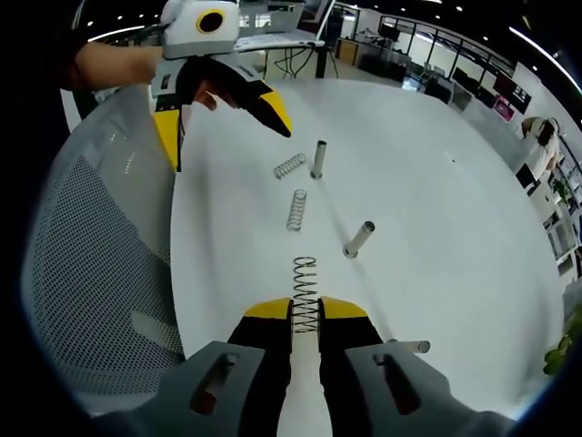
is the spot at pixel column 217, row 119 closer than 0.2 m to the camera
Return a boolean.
False
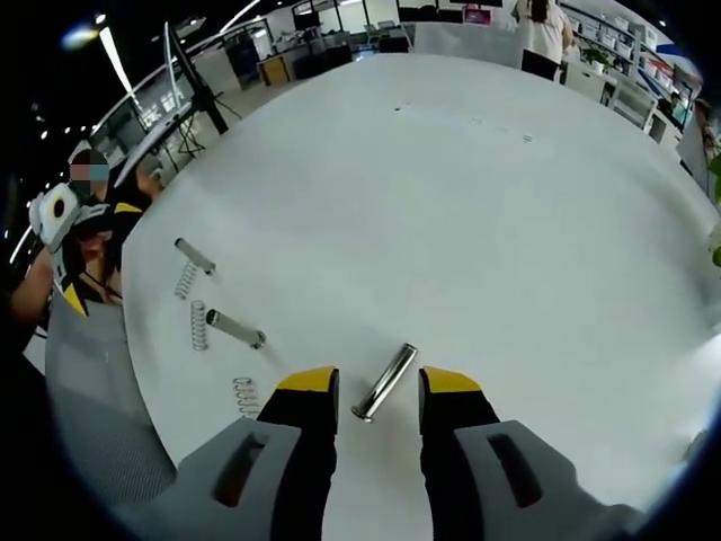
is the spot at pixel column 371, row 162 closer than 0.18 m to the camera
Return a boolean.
False
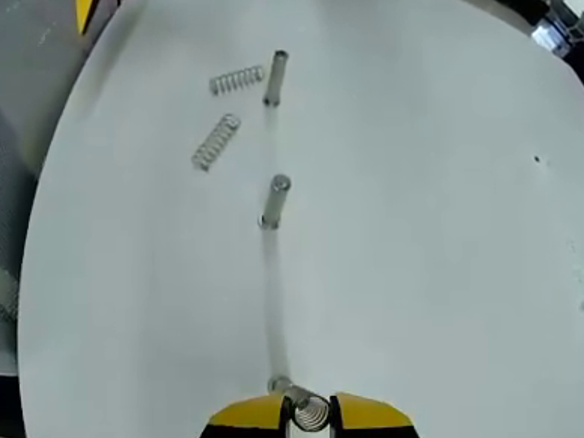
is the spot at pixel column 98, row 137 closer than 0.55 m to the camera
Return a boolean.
True
